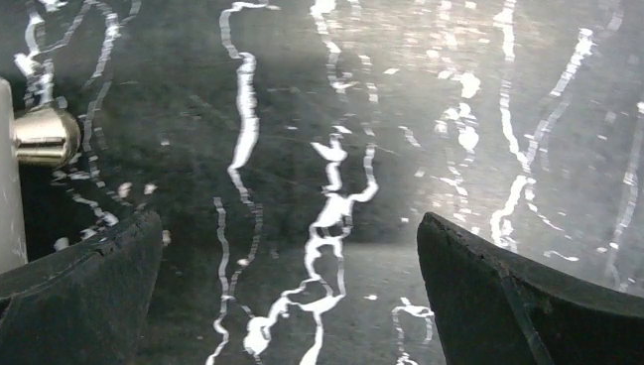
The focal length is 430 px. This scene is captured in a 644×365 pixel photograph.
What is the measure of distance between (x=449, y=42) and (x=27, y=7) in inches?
6.87

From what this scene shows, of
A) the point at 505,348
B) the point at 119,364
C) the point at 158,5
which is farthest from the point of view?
the point at 158,5

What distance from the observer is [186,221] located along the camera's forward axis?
0.191m

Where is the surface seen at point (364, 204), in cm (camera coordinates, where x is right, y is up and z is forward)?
(1.8, -1.0, 18.8)

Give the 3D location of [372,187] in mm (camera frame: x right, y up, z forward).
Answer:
(21, -2, 187)

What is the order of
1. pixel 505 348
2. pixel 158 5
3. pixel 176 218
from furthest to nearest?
pixel 176 218 > pixel 158 5 > pixel 505 348

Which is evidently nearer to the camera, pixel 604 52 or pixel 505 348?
pixel 505 348

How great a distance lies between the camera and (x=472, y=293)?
4.23 inches

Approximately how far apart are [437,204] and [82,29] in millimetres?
167

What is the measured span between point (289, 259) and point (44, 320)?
0.406 feet

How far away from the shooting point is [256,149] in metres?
0.183

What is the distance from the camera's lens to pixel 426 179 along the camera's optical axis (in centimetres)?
18.6

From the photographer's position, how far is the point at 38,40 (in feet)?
0.562

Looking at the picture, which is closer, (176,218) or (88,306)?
(88,306)

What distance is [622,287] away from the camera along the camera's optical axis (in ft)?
0.646

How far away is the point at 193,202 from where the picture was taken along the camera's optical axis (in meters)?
0.189

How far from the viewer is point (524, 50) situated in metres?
0.172

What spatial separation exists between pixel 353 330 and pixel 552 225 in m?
0.099

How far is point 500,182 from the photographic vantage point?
186mm

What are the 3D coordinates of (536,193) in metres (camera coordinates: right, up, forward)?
(0.091, -0.005, 0.187)

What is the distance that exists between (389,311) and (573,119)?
113 mm

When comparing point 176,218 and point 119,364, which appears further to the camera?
point 176,218

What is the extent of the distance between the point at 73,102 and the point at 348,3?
124 millimetres
